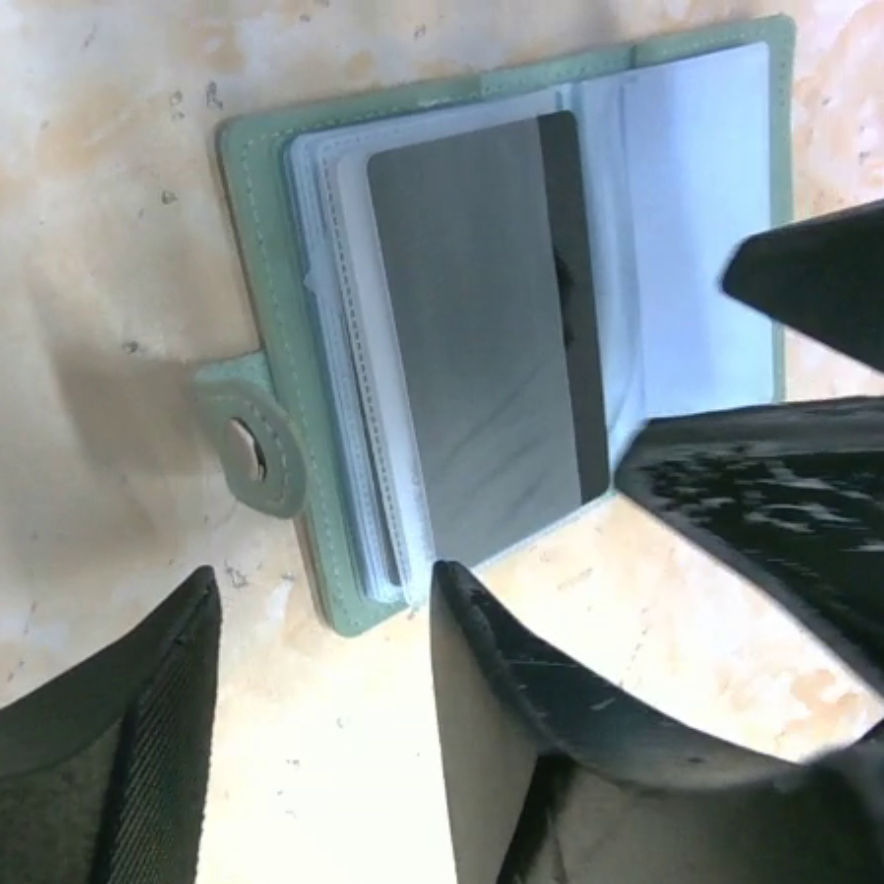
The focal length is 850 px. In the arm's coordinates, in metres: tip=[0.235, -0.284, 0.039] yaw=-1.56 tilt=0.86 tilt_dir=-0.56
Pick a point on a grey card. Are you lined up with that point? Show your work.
Grey card: at (459, 197)
Where the gripper would land if lowered straight down: (265, 551)
Gap right in the image: about 0.035 m
Gap up in the image: about 0.069 m
Image right, in the arm's axes = (cos(yaw), sin(yaw)) = (cos(-1.56), sin(-1.56)) = (0.011, -1.000)
Image up, in the arm's axes = (-sin(yaw), cos(yaw)) = (1.000, 0.011)
Move = gap right * image right + gap up * image up = 0.035 * (0.011, -1.000) + 0.069 * (1.000, 0.011) = (0.069, -0.034) m
Goal = tip + move = (0.235, -0.284) + (0.069, -0.034) = (0.304, -0.318) m
Distance to move = sqrt(0.069^2 + (-0.034)^2) = 0.077 m
Lined up (within 0.02 m)? 0.077 >= 0.02, so no
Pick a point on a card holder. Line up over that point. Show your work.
Card holder: at (290, 424)
Where the gripper would land if lowered straight down: (265, 551)
Gap right in the image: about -0.007 m, after correcting for the viewing angle (in raw pixels, the point is right of the landing spot)
Gap up in the image: about 0.028 m
Image right, in the arm's axes = (cos(yaw), sin(yaw)) = (cos(-1.56), sin(-1.56)) = (0.011, -1.000)
Image up, in the arm's axes = (-sin(yaw), cos(yaw)) = (1.000, 0.011)
Move = gap right * image right + gap up * image up = -0.007 * (0.011, -1.000) + 0.028 * (1.000, 0.011) = (0.028, 0.007) m
Goal = tip + move = (0.235, -0.284) + (0.028, 0.007) = (0.263, -0.277) m
Distance to move = sqrt(0.028^2 + 0.007^2) = 0.029 m
Lined up before the move (within 0.02 m)? 0.029 >= 0.02, so no
